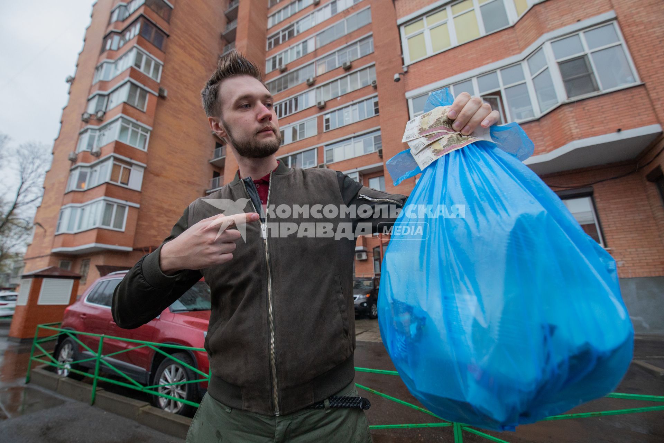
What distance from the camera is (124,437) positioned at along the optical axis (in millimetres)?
3008

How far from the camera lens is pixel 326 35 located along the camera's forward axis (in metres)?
19.8

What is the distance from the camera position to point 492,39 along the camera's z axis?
8.81 meters

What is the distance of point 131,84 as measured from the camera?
17094 millimetres

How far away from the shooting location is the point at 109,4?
67.7 ft

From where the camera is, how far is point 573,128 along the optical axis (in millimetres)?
6836

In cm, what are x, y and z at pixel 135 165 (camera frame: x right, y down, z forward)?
(-1195, -340, 1691)

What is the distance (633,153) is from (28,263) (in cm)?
2884

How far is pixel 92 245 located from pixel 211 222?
1855cm

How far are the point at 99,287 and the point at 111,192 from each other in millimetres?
13818

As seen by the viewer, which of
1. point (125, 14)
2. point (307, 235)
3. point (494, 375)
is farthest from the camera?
point (125, 14)

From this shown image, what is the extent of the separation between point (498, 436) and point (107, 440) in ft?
13.9

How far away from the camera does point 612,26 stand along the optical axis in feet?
23.1

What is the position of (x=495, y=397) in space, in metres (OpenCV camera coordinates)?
(0.37, 0.41, 0.64)

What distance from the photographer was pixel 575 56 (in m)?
7.18

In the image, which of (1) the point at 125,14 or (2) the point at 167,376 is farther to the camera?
(1) the point at 125,14

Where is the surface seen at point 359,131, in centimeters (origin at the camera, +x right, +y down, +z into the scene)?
(169, -544, 1683)

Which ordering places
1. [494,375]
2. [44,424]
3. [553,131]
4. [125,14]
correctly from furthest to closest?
[125,14] > [553,131] > [44,424] > [494,375]

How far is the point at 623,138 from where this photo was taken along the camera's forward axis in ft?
21.0

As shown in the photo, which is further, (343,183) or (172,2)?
(172,2)

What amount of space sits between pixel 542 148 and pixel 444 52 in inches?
188

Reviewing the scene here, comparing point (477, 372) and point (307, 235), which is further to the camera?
point (307, 235)

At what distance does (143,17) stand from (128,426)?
23.7 metres
